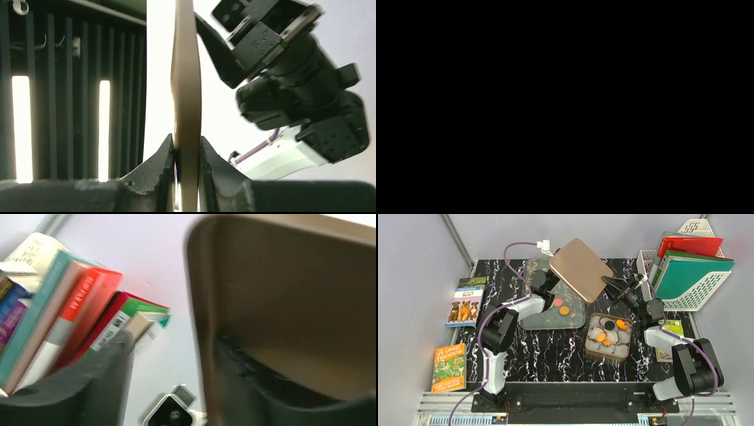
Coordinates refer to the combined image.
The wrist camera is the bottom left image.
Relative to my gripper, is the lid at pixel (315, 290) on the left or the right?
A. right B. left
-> A
